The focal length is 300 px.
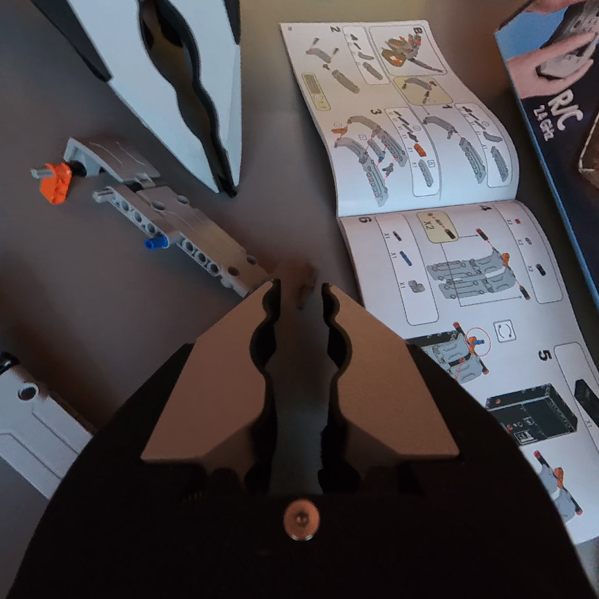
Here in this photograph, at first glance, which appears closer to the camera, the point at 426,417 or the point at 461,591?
the point at 461,591

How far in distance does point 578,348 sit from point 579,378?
17 millimetres

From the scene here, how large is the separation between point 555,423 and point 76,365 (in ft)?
0.778

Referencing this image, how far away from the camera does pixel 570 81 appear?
168 millimetres

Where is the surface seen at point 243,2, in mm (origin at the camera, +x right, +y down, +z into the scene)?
(-43, -233, 247)

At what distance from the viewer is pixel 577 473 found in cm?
14.1

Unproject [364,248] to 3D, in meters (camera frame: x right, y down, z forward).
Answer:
(0.037, -0.028, 0.168)

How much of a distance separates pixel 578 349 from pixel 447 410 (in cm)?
15.2

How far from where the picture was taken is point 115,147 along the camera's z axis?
15.9cm

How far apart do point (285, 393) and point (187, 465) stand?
8.6 cm

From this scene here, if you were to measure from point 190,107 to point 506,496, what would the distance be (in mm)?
246

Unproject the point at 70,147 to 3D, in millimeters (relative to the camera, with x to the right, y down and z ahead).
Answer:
(-110, -74, 152)

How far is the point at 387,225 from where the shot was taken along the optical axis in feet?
0.580

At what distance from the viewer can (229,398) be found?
76 millimetres

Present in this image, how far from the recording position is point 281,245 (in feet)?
0.572

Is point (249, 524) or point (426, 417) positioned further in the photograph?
point (426, 417)

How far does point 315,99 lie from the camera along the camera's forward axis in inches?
8.10

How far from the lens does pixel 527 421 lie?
0.148m

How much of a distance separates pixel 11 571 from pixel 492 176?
30.4 centimetres

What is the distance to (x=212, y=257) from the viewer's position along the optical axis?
146mm
